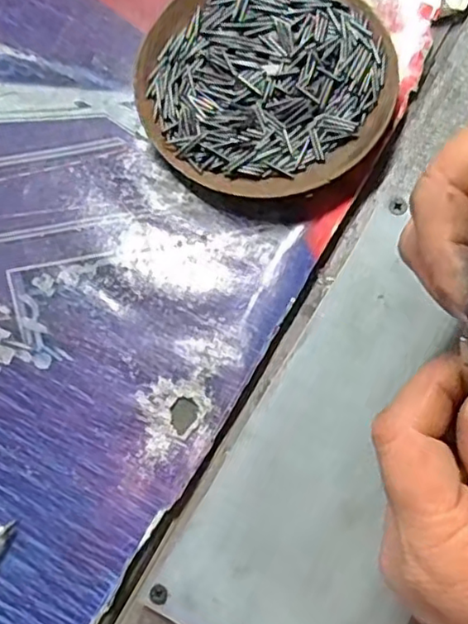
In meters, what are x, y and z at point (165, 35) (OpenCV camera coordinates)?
(-0.032, -0.132, 0.302)

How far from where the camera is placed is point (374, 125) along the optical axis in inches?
10.96

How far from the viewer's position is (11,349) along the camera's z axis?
11.55 inches

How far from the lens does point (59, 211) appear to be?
304mm

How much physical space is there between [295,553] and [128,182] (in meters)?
0.181

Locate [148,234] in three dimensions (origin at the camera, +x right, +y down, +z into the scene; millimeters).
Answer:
(-39, -36, 295)

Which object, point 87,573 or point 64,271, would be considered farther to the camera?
point 64,271

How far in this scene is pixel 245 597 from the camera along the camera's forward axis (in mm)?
251

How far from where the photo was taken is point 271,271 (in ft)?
0.930

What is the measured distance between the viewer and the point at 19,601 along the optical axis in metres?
0.269

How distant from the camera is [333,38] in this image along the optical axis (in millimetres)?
293

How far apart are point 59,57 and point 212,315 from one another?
0.155 meters

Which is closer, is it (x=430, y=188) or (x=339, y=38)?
(x=430, y=188)

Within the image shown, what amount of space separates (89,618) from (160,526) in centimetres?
4.5

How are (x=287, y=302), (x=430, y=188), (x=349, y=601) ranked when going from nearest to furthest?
(x=430, y=188), (x=349, y=601), (x=287, y=302)

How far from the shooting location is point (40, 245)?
0.301 metres

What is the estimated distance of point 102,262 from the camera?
296 millimetres

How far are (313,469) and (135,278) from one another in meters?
0.116

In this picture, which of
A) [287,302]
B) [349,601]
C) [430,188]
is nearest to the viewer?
[430,188]

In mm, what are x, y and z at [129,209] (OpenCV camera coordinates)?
(-48, -48, 300)

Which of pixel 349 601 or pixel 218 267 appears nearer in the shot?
pixel 349 601

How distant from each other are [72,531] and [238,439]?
3.09 inches

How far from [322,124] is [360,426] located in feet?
0.446
